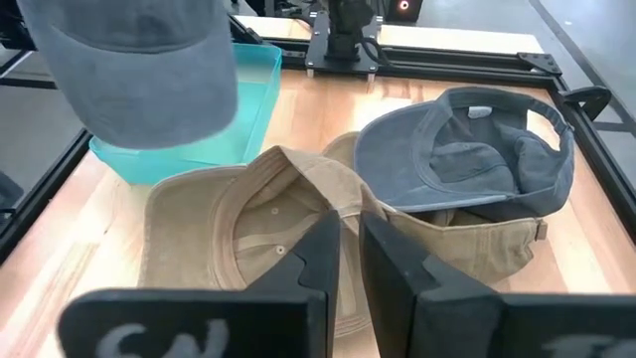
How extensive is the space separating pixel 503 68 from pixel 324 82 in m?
0.33

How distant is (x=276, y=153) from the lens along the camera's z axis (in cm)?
32.9

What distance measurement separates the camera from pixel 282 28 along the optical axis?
0.69 meters

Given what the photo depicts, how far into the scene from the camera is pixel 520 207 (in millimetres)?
324

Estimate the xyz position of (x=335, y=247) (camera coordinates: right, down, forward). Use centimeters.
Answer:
(0.4, 1.7, 8.0)

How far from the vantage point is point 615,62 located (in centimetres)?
211.4

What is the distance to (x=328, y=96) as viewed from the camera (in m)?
0.55

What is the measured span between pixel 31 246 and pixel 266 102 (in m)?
0.33

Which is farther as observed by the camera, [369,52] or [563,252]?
[369,52]

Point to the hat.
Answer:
(139,60)

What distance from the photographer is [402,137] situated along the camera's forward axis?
0.43 meters

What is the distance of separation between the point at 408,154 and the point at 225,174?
0.24m

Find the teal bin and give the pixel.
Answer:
(218, 138)

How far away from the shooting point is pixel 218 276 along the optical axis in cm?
34.3

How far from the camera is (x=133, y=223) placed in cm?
38.6

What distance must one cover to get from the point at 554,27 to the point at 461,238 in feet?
9.56

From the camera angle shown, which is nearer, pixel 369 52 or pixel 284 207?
pixel 284 207

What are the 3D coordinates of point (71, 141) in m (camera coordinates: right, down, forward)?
(-0.356, -0.050, 0.460)
